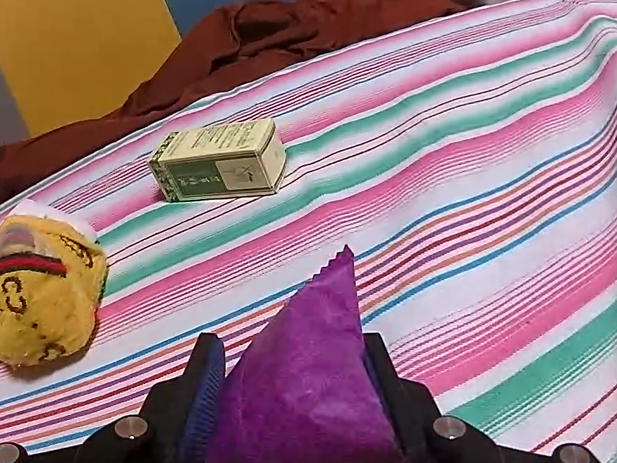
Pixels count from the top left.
Since the purple packet won't move, the yellow patterned pouch must go to the right in the image to meet it.
Distance to the camera of the rust-brown cloth located at (x=268, y=32), compared with the purple packet: farther.
For the green box located at (x=220, y=158) versus the purple packet in the camera frame, the vertical direction is up.
Vertical direction of the rust-brown cloth located at (x=268, y=32) from the yellow patterned pouch in the frame: up
